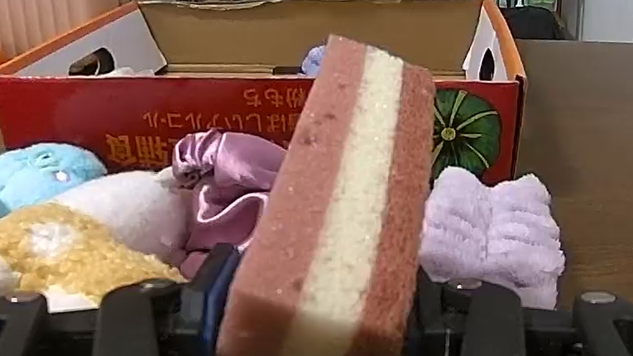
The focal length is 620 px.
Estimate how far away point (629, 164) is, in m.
0.358
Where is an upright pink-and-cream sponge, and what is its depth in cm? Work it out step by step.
Position in the image: (342, 218)
Edge pixels: (257, 227), (415, 268)
Span in pixels = sqrt((415 - 257)^2 + (268 - 227)^2) = 163 px
Physical span: about 2.8 cm
Distance from the camera = focal length * physical span / span in pixels = 620 * 2.8 / 163 = 10.7 cm
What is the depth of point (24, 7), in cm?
57.1
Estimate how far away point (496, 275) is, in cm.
20.6
